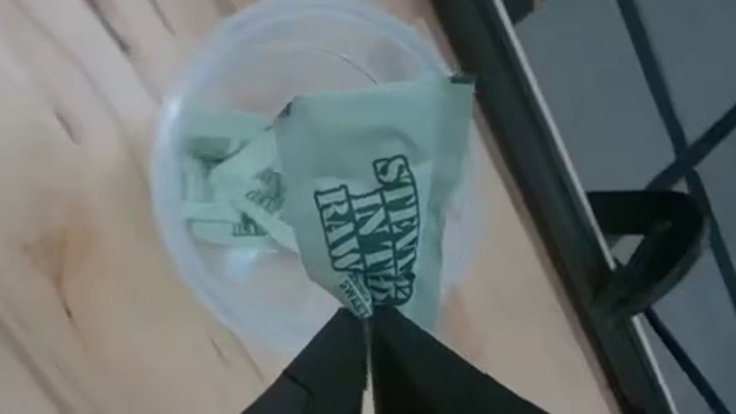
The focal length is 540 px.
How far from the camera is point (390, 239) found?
0.358 feet

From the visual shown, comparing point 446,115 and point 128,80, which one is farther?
point 128,80

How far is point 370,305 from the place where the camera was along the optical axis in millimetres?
107

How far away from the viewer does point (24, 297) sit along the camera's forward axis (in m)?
0.192

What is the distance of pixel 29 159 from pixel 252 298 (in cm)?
10.7

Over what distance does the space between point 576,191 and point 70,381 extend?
0.281 meters

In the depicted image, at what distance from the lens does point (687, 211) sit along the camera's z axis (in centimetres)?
34.3

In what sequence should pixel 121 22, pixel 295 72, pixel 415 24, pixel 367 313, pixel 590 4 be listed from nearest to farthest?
pixel 367 313, pixel 121 22, pixel 295 72, pixel 415 24, pixel 590 4

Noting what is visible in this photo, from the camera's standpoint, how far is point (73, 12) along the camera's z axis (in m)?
0.205

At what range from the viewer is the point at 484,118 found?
30.9cm

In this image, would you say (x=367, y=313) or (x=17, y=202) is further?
(x=17, y=202)

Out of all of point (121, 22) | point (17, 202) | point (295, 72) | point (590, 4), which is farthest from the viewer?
point (590, 4)

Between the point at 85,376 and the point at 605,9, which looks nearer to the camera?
the point at 85,376

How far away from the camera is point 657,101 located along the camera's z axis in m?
1.480

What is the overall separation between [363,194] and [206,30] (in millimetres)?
161

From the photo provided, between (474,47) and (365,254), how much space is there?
0.705ft

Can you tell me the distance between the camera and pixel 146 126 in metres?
0.218

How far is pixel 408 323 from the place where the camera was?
0.314 feet

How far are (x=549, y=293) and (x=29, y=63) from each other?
0.292 m

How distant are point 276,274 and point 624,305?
0.668 feet

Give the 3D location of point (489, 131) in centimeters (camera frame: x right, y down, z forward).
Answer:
(6.7, -4.1, 31.0)

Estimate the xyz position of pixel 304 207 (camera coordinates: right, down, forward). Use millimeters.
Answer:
(-13, 0, 108)

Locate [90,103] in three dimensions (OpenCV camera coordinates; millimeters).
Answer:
(-111, -41, 207)
